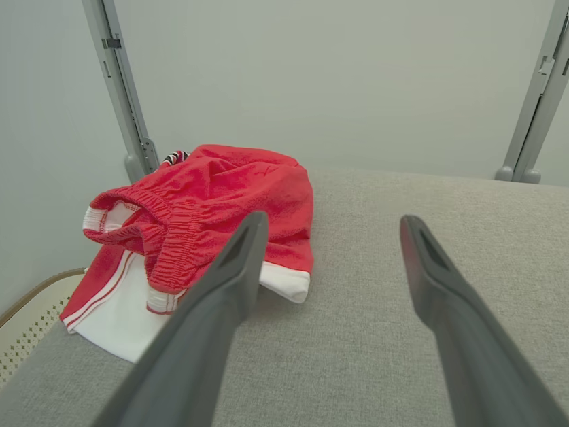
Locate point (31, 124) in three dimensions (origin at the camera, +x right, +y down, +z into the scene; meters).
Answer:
(-0.433, -0.154, 0.601)

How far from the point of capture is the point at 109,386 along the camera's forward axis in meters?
0.256

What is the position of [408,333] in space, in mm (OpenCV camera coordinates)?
(101, 98, 261)

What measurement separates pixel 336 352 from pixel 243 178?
18.0 centimetres

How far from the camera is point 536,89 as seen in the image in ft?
2.164

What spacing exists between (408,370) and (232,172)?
22.9cm

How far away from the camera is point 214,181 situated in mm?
320

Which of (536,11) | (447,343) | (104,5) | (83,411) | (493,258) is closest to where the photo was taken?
(447,343)

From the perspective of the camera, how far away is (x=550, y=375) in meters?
0.221

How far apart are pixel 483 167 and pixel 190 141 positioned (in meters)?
0.787

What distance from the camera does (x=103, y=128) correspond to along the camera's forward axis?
767 mm

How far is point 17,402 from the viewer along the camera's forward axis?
26.2 cm

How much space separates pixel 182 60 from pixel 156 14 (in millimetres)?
108

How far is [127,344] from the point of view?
0.277 m

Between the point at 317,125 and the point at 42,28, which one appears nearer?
the point at 42,28

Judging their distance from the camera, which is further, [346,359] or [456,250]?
[456,250]

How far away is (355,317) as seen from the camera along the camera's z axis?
0.909ft

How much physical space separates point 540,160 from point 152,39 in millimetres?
983

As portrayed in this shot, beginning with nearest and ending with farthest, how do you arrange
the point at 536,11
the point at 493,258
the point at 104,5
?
the point at 493,258
the point at 536,11
the point at 104,5

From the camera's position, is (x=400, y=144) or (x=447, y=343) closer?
(x=447, y=343)

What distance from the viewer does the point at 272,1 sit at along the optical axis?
2.306 ft

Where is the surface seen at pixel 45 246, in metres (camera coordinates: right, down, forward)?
(-0.441, 0.061, 0.654)

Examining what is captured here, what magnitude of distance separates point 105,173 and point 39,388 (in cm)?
60.3
